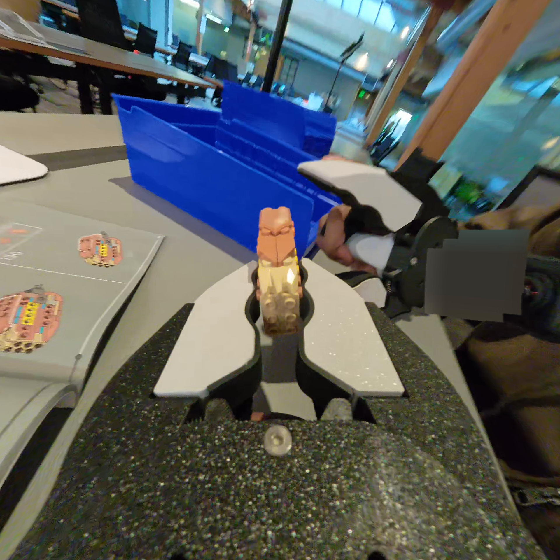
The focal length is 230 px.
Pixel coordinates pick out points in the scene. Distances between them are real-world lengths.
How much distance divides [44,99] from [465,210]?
593.6 centimetres

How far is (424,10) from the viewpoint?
164.74 inches

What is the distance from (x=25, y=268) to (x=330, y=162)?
240 millimetres

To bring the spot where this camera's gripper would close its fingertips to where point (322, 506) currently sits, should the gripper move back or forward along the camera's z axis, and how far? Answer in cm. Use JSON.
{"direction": "back", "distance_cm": 10.3}

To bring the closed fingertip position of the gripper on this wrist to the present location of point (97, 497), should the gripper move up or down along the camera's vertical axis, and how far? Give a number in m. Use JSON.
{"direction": "down", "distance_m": 0.048}

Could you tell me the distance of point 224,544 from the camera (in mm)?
38

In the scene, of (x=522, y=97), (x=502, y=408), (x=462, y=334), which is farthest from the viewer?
(x=522, y=97)

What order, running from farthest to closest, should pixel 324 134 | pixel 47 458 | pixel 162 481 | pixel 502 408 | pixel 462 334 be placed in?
pixel 324 134 → pixel 462 334 → pixel 502 408 → pixel 47 458 → pixel 162 481

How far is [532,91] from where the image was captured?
11.038 feet

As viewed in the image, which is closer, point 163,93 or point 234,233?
point 234,233

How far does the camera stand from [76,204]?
0.271 m

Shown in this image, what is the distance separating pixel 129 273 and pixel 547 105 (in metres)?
5.304

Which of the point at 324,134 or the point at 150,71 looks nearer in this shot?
the point at 324,134

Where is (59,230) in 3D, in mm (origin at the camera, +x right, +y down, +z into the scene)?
(-216, -49, 230)

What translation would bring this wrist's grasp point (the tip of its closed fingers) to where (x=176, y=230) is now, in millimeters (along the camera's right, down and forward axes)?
(-131, -53, 154)

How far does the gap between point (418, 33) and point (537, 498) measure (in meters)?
6.623

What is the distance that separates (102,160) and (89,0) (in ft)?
9.732

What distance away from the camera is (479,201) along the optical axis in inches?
148.91

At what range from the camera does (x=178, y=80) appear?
6.907ft

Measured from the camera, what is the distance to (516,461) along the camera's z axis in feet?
0.678

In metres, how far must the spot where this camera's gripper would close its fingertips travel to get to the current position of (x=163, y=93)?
2.813

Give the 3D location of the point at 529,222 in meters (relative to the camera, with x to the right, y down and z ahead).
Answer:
(0.324, -0.075, 0.305)

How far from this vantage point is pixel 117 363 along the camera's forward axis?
16.3 centimetres

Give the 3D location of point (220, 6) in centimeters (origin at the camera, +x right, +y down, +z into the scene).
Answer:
(-125.8, -579.7, 498.1)

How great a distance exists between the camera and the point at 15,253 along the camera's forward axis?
0.633 feet

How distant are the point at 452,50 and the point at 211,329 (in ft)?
21.773

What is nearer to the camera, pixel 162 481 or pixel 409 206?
pixel 162 481
